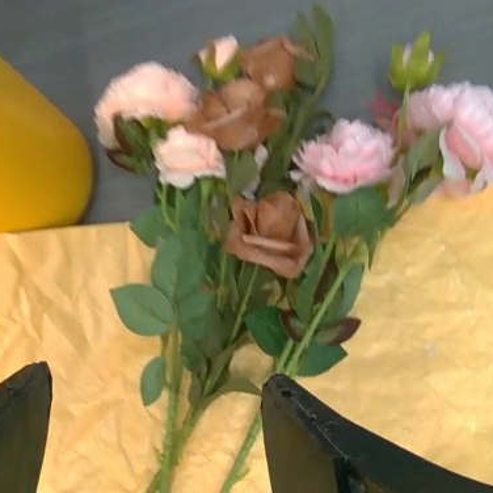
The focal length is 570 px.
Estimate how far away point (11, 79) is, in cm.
33.9
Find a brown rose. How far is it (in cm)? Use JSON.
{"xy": [266, 236], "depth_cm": 32.9}
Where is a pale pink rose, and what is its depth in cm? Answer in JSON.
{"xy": [151, 92], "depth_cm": 37.3}
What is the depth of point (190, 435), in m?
0.383
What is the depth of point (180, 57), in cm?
43.5
